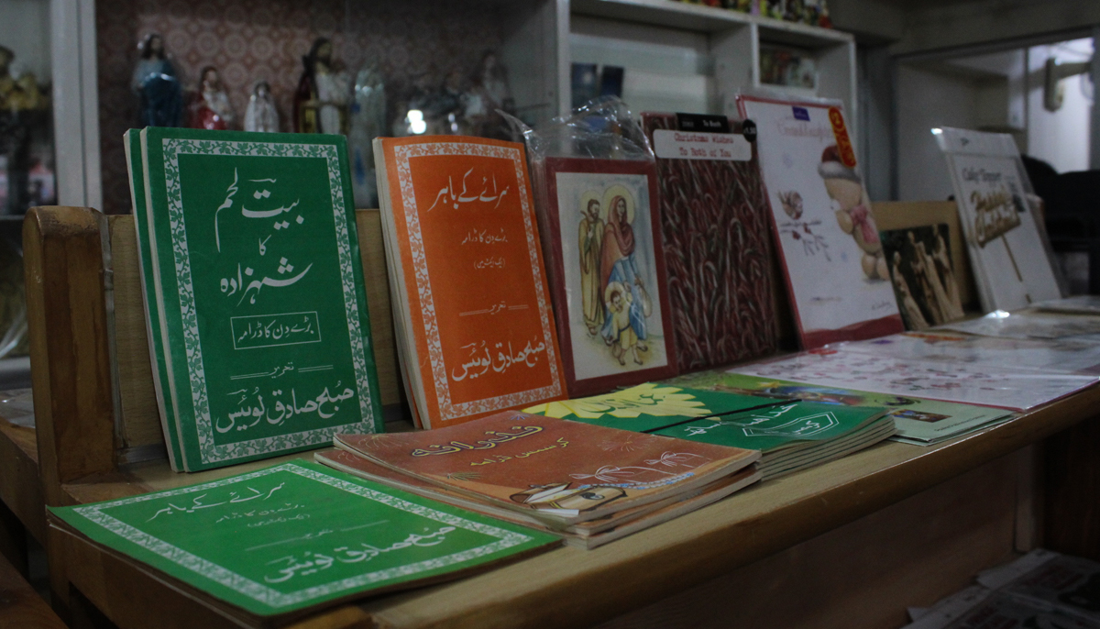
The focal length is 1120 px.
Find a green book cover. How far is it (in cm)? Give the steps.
Pixel: (297, 535)
Edges: (50, 509), (556, 540)
Size in pixels = sqrt((556 - 50)**2 + (540 - 509)**2) = 507 px
True size ~ 22.7 cm
Distance = focal length * true size / size in pixels = 1120 * 22.7 / 507 = 50.1 cm
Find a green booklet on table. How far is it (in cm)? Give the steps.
Pixel: (903, 408)
Edges: (678, 379), (1008, 418)
Size in pixels = sqrt((1008 - 678)**2 + (418 - 379)**2) = 332 px
True size ~ 21.0 cm
Distance = focal length * true size / size in pixels = 1120 * 21.0 / 332 = 70.8 cm
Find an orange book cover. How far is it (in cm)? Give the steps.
Pixel: (552, 464)
Edges: (337, 445), (757, 457)
Size in pixels = sqrt((757 - 337)**2 + (457 - 445)**2) = 420 px
True size ~ 21.8 cm
Distance = focal length * true size / size in pixels = 1120 * 21.8 / 420 = 58.1 cm
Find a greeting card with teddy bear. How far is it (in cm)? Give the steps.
Pixel: (821, 221)
Edges: (786, 100), (857, 337)
Size in pixels = sqrt((857 - 786)**2 + (337 - 100)**2) = 247 px
True size ~ 22.2 cm
Distance = focal length * true size / size in pixels = 1120 * 22.2 / 247 = 100.7 cm
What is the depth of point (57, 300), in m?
0.59
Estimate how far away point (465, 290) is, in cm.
72.4
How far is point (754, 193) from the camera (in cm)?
95.3
